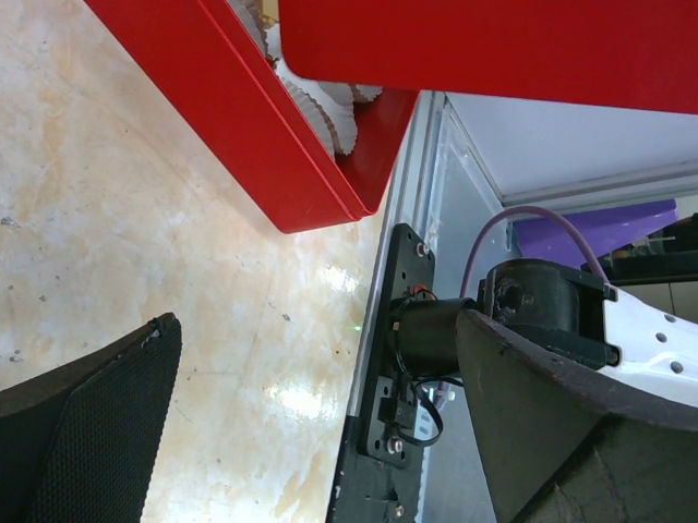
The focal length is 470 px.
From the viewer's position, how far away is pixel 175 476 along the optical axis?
22.1 centimetres

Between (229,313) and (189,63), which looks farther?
(229,313)

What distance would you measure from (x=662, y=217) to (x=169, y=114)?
0.65 m

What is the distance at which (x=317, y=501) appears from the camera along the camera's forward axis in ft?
1.00

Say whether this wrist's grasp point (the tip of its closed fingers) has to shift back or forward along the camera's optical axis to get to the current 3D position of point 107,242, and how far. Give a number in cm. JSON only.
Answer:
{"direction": "forward", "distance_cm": 5.5}

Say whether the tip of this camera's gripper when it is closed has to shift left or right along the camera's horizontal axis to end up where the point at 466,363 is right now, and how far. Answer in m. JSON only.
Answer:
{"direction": "right", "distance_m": 0.044}

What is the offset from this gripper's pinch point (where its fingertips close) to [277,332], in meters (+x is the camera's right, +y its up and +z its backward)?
(-0.035, -0.025, -0.142)

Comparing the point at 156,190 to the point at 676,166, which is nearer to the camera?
the point at 156,190

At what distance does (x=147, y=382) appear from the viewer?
115 millimetres

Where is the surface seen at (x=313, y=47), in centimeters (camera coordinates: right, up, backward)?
(-1.7, 10.0, -21.7)

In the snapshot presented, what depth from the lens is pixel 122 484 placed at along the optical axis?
0.328 ft

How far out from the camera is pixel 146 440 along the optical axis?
114 mm

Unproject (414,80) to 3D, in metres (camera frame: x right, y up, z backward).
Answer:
(0.029, 0.081, -0.212)

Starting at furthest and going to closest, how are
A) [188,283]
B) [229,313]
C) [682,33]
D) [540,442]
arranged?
[229,313]
[188,283]
[682,33]
[540,442]

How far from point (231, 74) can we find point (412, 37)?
3.25 inches

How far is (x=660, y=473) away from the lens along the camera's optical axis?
0.06 meters

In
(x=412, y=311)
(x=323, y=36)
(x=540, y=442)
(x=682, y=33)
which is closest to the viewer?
(x=540, y=442)

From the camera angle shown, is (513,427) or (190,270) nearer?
(513,427)

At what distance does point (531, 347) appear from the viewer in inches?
4.48

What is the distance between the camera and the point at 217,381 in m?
0.25

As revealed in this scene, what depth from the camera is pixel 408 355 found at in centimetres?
37.0

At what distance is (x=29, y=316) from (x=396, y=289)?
0.28 metres

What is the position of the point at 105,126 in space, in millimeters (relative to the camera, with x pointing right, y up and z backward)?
(-113, 62, -209)

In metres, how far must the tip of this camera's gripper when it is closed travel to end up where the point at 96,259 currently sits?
0.12

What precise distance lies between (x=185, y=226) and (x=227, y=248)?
30 millimetres

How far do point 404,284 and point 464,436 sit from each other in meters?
0.20

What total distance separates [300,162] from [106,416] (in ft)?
0.57
